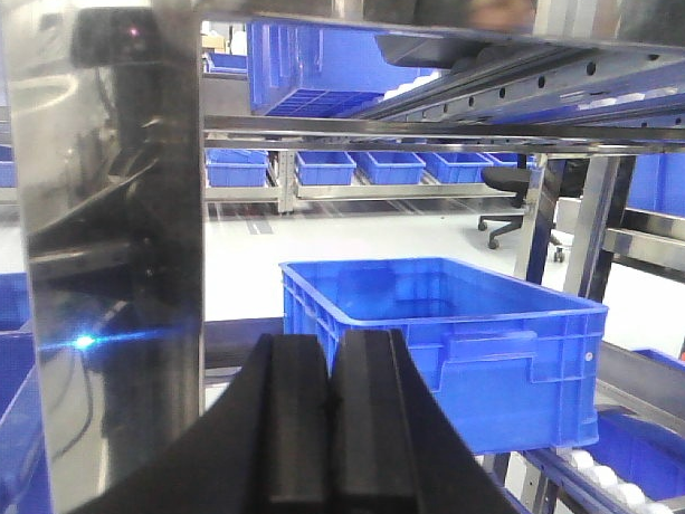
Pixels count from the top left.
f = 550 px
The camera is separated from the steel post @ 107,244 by 13 cm.
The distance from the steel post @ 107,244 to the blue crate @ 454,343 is 52 cm.
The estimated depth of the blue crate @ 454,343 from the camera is 61 cm.
